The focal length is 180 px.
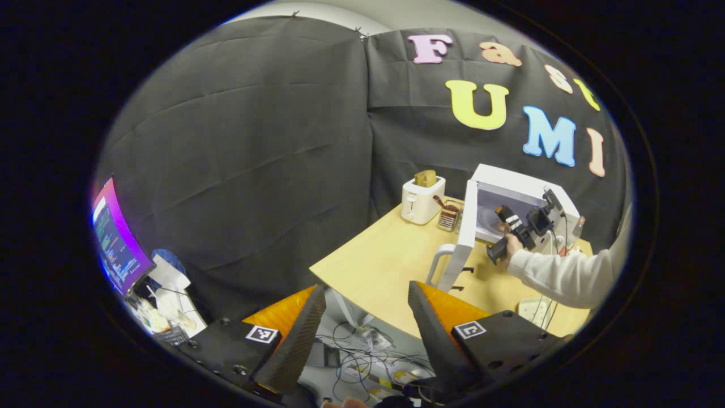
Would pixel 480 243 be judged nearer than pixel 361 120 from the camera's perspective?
Yes

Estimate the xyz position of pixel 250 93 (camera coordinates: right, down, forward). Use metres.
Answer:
(-0.471, -0.541, 0.497)

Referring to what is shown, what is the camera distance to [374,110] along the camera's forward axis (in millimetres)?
1007

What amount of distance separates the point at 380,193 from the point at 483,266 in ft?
2.945

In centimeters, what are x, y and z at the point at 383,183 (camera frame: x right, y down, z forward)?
(14.3, -17.9, 122.9)

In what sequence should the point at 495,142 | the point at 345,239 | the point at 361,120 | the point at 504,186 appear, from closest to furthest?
the point at 504,186 → the point at 495,142 → the point at 361,120 → the point at 345,239

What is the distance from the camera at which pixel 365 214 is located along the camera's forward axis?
4.061ft

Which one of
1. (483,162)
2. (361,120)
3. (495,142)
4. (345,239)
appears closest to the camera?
(495,142)

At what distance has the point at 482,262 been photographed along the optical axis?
0.500 m

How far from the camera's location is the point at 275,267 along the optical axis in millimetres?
816

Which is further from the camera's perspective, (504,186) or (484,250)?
(484,250)

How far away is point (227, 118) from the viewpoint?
0.474m

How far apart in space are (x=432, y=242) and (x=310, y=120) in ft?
2.706

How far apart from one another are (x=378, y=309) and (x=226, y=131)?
86.2 cm

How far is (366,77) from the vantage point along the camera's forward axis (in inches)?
35.13

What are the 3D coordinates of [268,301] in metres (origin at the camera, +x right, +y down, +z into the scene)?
(-0.544, 0.622, 0.803)

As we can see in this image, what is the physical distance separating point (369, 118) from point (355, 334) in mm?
1503

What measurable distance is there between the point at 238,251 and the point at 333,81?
43.00 inches

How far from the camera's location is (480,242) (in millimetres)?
589

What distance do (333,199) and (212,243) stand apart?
2.278ft

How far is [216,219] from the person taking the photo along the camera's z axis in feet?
1.811

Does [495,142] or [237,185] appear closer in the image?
[237,185]

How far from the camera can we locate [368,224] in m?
1.285
